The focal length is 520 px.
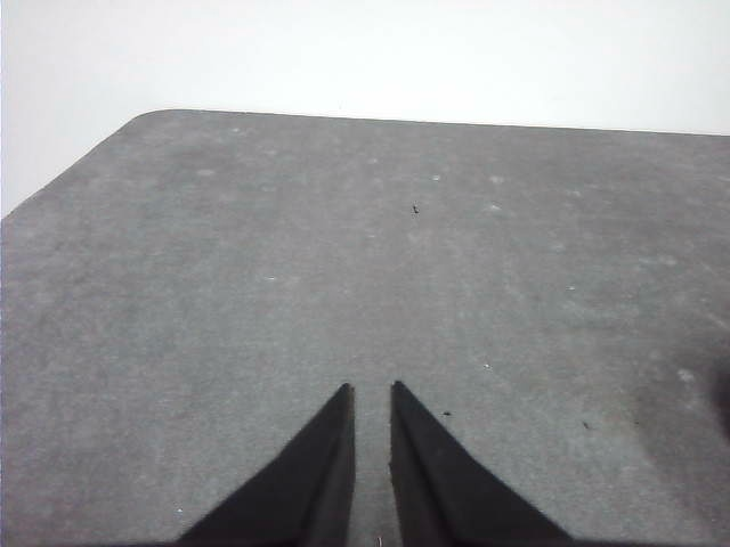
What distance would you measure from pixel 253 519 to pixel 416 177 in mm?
496

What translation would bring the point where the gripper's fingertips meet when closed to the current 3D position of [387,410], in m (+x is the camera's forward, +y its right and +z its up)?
(0.147, 0.006, -0.042)

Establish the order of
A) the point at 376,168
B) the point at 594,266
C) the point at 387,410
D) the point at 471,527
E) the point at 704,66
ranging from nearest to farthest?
the point at 471,527 < the point at 387,410 < the point at 594,266 < the point at 376,168 < the point at 704,66

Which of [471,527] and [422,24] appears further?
[422,24]

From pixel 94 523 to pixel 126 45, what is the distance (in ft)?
2.002

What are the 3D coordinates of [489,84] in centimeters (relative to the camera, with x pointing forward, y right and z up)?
(68.4, 15.3, 24.9)

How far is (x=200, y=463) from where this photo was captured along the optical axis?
23.8 centimetres

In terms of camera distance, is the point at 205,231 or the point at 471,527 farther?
the point at 205,231

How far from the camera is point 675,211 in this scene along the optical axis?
503 mm

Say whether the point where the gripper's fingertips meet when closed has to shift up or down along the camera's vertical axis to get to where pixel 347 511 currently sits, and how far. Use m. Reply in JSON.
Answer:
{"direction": "down", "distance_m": 0.021}

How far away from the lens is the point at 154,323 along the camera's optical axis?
321 millimetres

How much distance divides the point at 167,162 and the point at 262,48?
216 mm

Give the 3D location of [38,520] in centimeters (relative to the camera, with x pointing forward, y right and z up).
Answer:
(21.0, -13.6, -10.0)

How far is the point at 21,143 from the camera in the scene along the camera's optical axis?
703 millimetres

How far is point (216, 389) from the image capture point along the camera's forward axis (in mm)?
277

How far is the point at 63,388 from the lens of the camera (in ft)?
0.892

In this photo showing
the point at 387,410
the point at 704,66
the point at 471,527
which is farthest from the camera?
the point at 704,66

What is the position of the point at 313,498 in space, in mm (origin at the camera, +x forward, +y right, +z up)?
(76, -9, -33)

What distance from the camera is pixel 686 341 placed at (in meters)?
0.334

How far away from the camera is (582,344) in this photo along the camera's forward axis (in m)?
0.325

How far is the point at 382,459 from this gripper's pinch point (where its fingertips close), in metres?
0.135

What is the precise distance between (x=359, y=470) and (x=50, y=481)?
13.5 cm

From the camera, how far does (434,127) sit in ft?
2.256

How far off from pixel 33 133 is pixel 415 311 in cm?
63.5

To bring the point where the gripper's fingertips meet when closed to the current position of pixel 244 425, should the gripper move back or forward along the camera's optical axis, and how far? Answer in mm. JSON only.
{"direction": "forward", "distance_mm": 134}

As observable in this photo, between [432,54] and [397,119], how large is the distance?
0.304 feet

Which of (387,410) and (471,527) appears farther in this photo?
(387,410)
